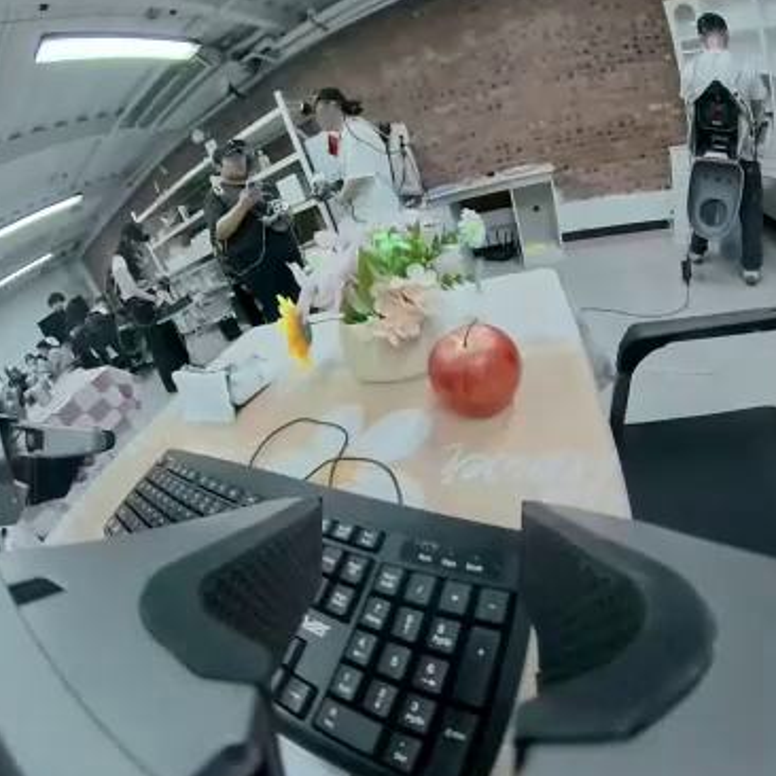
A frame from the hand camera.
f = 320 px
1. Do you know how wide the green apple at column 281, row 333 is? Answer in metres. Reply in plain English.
I can't answer that: there isn't a green apple in the photo.
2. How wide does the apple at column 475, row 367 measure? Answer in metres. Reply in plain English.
roughly 0.075 meters
